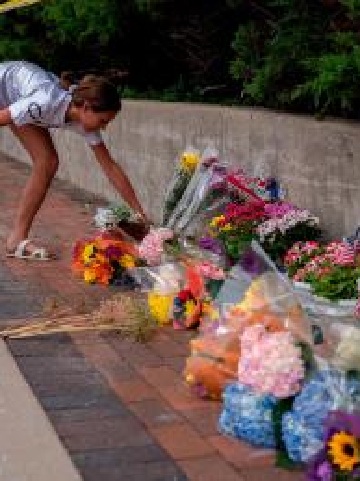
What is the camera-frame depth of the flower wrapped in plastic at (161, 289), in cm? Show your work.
Edge pixels: (160, 263), (160, 324)
Physical size across the view: about 30.8 cm
Size in the image = 324 - 263 = 61 px
Focal length: about 1000 px
Depth = focal length * physical size / size in the image = 1000 * 30.8 / 61 = 504.9 cm
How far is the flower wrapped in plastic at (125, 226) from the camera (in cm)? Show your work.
Edge pixels: (93, 214), (150, 228)
Physical size across the view: about 36.8 cm
Size in the image = sqrt((150 - 93)^2 + (228 - 214)^2) = 59 px
Depth = focal length * physical size / size in the image = 1000 * 36.8 / 59 = 623.7 cm
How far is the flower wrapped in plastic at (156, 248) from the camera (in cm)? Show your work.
Edge pixels: (167, 228), (146, 263)
Physical size across the view: about 23.6 cm
Size in the image = sqrt((167 - 146)^2 + (263 - 228)^2) = 41 px
Depth = focal length * physical size / size in the image = 1000 * 23.6 / 41 = 575.6 cm
